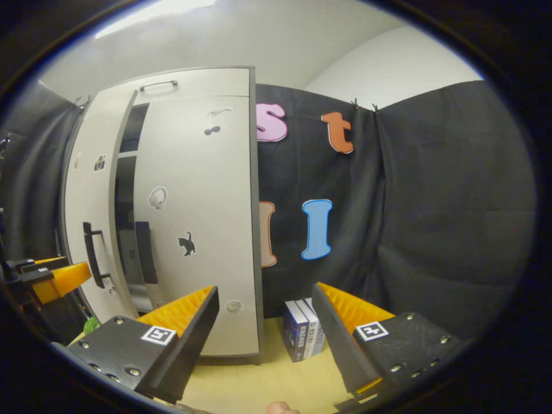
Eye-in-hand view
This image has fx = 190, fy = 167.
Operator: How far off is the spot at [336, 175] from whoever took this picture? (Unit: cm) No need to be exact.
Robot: About 82 centimetres
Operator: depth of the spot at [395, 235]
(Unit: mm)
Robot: About 797 millimetres
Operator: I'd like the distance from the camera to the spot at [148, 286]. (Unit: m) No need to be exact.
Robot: About 0.31 metres
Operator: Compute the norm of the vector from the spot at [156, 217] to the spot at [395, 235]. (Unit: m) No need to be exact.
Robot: About 1.00 metres
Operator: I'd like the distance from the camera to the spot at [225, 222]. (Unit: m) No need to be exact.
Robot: About 0.37 metres
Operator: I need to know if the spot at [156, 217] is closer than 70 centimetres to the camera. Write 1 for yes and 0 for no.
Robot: 1
